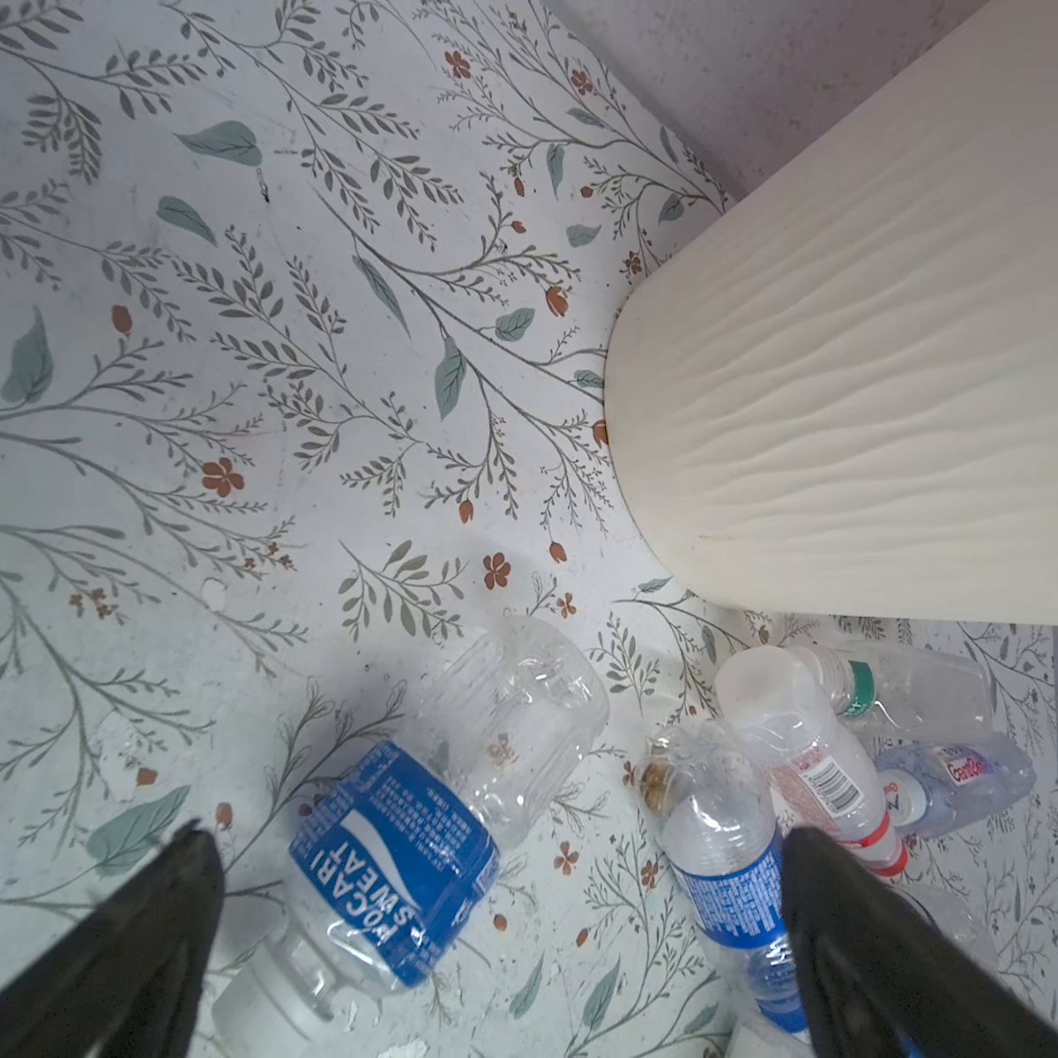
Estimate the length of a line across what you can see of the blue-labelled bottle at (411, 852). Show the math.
Physical size ≈ 6.2 cm
Edge pixels: (329, 794), (480, 900)
Size in pixels = √((480 − 329)² + (900 − 794)²) = 184 px
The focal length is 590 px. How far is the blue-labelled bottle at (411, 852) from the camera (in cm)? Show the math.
Distance = focal length × physical size ÷ size in pixels = 590 × 6.2 ÷ 184 = 19.9 cm
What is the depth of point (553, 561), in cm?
31.1
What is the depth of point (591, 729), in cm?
30.2
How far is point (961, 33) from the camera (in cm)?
21.2
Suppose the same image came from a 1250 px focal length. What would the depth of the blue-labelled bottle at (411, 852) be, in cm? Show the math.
Distance = focal length × physical size ÷ size in pixels = 1250 × 6.2 ÷ 184 = 42.1 cm
